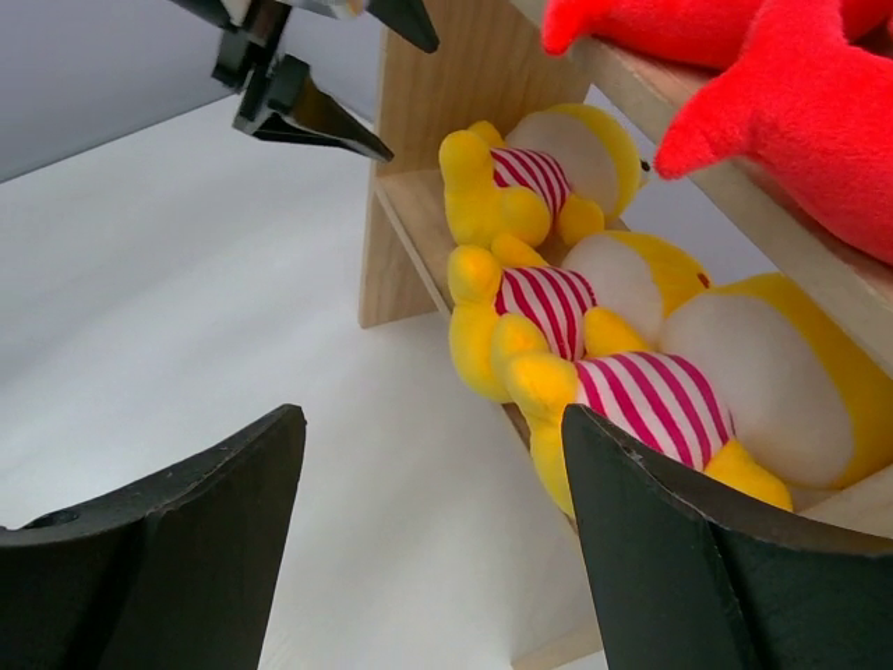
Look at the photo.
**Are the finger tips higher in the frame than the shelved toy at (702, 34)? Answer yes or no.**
No.

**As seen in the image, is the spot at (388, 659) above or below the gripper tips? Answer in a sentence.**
In the image, the spot at (388, 659) is below the gripper tips.

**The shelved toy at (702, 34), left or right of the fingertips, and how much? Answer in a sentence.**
Compared with the fingertips, the shelved toy at (702, 34) sits off to the side by 3.6 inches right.

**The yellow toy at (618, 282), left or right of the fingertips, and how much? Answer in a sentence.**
Compared with the fingertips, the yellow toy at (618, 282) sits off to the side by 4.3 inches right.

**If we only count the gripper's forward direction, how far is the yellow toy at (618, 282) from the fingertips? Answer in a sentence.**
In the gripper's forward direction, the gap from the tips to the yellow toy at (618, 282) measures 6.2 inches.

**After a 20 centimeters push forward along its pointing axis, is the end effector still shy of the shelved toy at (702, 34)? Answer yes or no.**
No

